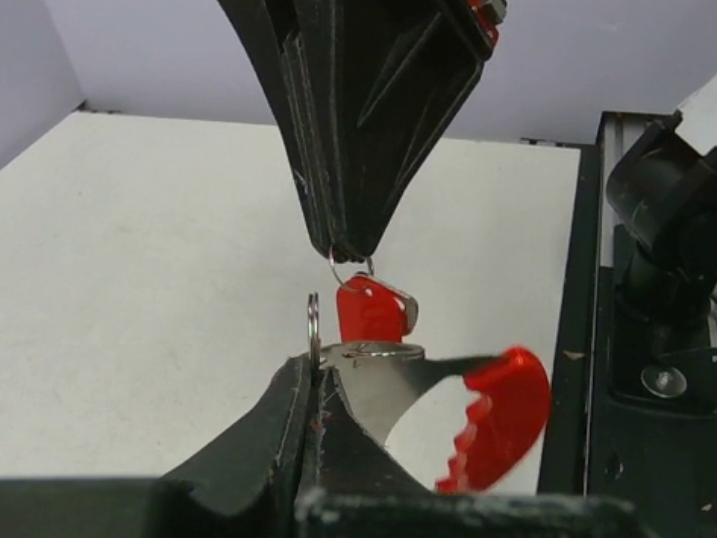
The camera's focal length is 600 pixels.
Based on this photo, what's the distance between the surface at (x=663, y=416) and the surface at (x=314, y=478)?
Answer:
41.1 centimetres.
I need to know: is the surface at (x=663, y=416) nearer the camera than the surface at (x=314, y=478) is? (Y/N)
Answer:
N.
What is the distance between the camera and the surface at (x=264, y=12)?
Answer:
18.2 centimetres.
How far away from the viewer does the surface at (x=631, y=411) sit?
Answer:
42.3 centimetres.
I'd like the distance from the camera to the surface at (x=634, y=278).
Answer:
46.5 centimetres.
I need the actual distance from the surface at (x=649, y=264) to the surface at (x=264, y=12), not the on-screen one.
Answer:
35.8 centimetres.
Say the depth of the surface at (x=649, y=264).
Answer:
43.9 centimetres.
